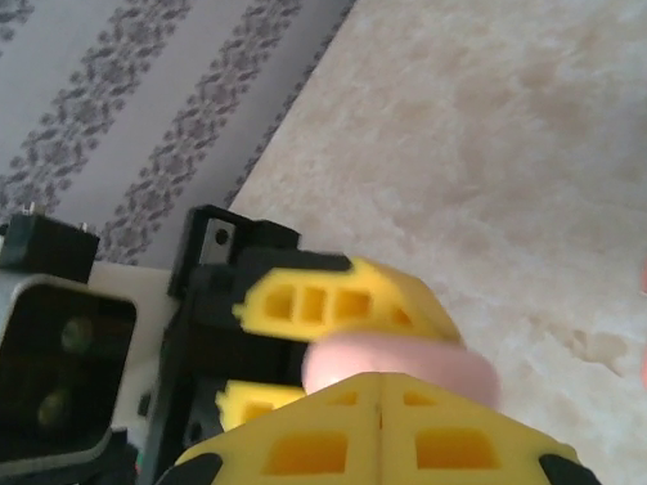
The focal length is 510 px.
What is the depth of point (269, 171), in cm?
69.9
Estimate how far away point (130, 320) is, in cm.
14.1
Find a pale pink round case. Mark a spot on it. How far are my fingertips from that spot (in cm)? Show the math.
Where the fingertips would meet: at (383, 398), depth ≈ 9.3 cm
Pale pink round case: at (337, 356), depth ≈ 12.0 cm
Ahead = object depth - fingertip depth = 12.0 - 9.3 = 2.7 cm
Right of the fingertips ≈ -1.1 cm
Down from the fingertips ≈ 0.0 cm
Total distance = √(ahead² + right² + down²) = √(2.7² + (-1.1)² + 0.0²) = 2.9 cm
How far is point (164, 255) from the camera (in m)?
0.744
